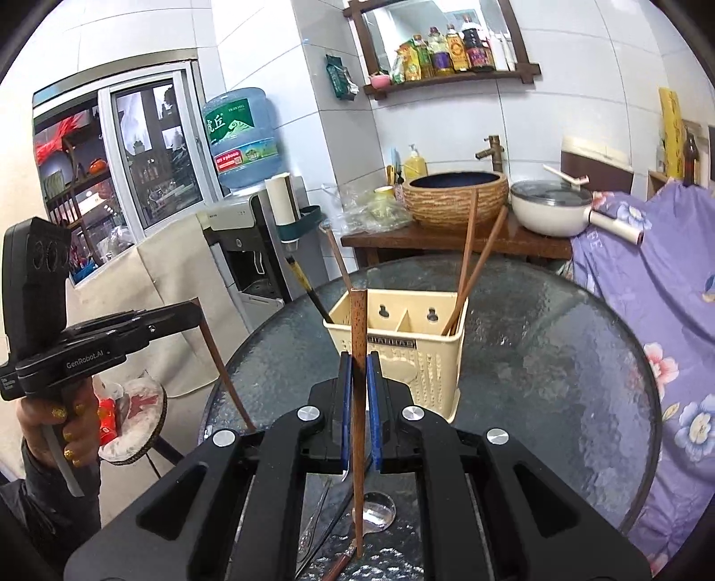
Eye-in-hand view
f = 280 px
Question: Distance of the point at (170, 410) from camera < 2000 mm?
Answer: yep

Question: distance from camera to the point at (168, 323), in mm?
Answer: approximately 152 mm

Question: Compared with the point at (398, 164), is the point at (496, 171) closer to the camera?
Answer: yep

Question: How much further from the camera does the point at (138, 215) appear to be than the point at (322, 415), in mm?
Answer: approximately 727 mm

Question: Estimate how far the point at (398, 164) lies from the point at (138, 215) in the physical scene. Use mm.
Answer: approximately 1158 mm

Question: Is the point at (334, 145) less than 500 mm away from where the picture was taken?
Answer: nope

